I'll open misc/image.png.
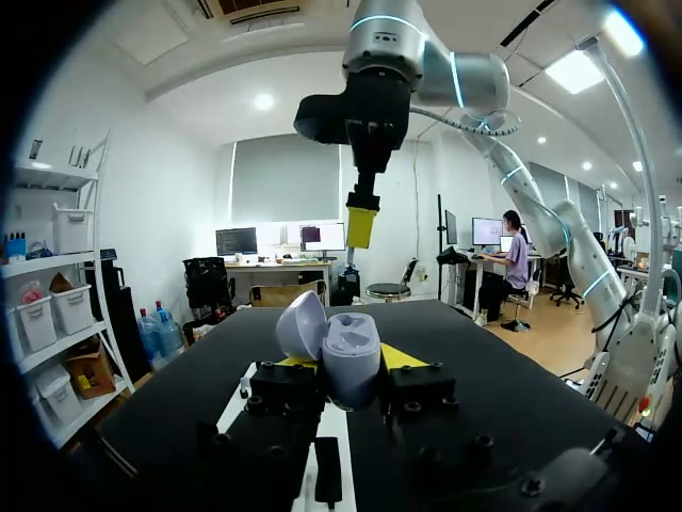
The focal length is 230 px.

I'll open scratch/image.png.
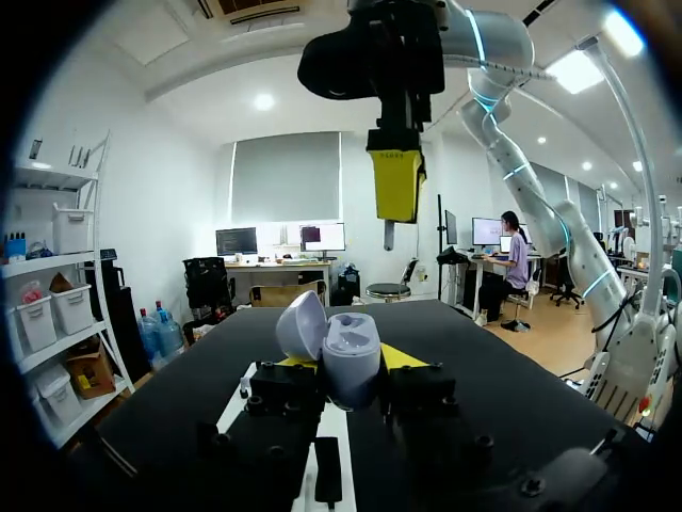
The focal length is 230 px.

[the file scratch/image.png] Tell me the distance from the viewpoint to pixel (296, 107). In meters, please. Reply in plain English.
The camera's distance to pixel (296, 107) comes out to 2.09 m.
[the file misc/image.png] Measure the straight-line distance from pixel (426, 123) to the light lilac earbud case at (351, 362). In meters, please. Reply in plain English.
distance from pixel (426, 123) to the light lilac earbud case at (351, 362) is roughly 3.26 m
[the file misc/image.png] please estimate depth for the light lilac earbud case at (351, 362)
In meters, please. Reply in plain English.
In camera coordinates, the light lilac earbud case at (351, 362) has a depth of 0.08 m.
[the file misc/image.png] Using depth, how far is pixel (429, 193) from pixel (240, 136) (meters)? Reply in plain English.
Between pixel (429, 193) and pixel (240, 136), the distance is 2.83 m.
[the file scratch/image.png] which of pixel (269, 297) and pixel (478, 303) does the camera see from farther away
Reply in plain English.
Of pixel (269, 297) and pixel (478, 303), the one sitting further away is pixel (478, 303).
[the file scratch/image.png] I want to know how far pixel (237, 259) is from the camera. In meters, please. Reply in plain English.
Pixel (237, 259) sits 2.42 m from the camera.
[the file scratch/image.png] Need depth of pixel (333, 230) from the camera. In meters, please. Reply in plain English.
Pixel (333, 230) lies at roughly 2.69 m from the camera.
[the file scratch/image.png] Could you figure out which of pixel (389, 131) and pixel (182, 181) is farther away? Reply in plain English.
Seen from the camera, of pixel (389, 131) and pixel (182, 181) the further one is pixel (182, 181).
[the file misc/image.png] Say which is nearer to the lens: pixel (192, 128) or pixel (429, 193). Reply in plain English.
Comparing how far pixel (192, 128) and pixel (429, 193) are from the camera, the nearer is pixel (192, 128).
